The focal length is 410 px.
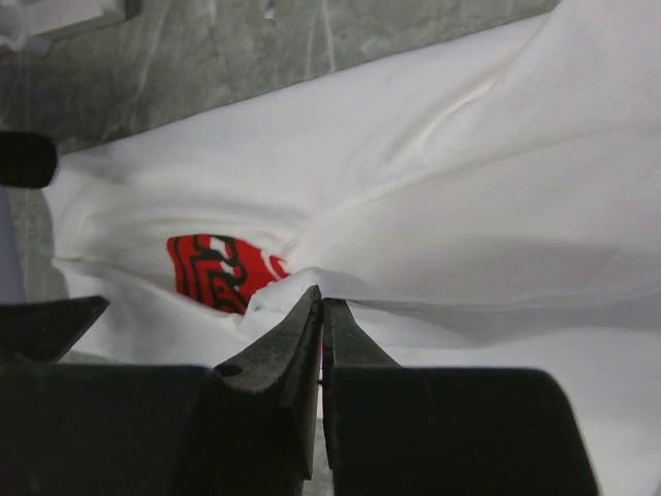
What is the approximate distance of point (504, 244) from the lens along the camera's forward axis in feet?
0.751

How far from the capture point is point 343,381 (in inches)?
1.31

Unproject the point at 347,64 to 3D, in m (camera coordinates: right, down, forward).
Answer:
(0.006, -0.117, 0.262)

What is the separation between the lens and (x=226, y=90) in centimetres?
32.0

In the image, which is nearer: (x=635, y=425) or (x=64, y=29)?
(x=635, y=425)

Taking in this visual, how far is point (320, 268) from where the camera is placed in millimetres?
297

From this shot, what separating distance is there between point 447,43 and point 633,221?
0.134m

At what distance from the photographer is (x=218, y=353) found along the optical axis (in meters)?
0.376

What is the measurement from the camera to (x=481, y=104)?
0.732ft

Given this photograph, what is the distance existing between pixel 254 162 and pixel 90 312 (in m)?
0.204

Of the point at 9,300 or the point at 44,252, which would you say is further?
the point at 9,300

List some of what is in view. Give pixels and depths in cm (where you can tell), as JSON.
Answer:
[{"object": "logo", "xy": [223, 270], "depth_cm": 35.5}, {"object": "white cloth", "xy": [311, 284]}]

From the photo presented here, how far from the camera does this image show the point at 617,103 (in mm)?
191

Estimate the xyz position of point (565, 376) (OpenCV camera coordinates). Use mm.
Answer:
(124, 72, 221)

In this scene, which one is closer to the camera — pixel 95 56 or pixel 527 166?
pixel 527 166

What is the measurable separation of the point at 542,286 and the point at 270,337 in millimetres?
179

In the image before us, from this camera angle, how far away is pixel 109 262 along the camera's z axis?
17.98 inches

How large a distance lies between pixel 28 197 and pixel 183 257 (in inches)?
12.81
